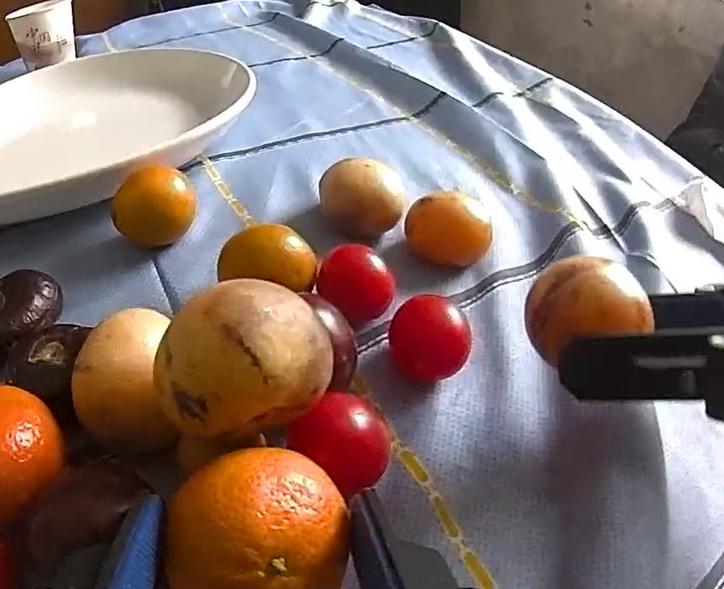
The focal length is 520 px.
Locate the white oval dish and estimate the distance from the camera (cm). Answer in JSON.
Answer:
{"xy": [73, 138], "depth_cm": 31.7}

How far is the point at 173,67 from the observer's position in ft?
1.24

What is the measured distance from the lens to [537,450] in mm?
168

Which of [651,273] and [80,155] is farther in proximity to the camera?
[80,155]

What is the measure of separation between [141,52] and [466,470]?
0.41 m

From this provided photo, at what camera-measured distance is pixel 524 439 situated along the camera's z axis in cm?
17.2

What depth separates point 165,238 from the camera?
0.22m

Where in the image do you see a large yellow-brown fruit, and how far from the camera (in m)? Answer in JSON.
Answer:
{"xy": [244, 357], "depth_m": 0.109}

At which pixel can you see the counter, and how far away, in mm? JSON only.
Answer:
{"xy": [559, 522], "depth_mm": 145}

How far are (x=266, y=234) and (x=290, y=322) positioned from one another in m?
0.08

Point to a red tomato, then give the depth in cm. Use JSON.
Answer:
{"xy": [339, 440], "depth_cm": 13.6}

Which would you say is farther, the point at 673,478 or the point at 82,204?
the point at 82,204

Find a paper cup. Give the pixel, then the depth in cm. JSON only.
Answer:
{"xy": [41, 32], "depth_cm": 40.3}

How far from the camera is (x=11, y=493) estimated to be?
0.11 m

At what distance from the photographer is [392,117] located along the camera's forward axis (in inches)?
14.46

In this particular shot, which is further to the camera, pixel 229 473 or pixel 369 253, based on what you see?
pixel 369 253

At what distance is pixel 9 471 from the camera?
0.361ft

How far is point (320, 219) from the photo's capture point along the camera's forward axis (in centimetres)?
26.0

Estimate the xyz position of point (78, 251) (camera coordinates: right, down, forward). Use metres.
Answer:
(-0.137, -0.025, 0.228)

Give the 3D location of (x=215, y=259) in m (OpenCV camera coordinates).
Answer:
(-0.066, -0.017, 0.230)

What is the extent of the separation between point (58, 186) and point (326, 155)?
0.523 feet

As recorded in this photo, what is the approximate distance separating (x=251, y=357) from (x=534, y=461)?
10.9cm
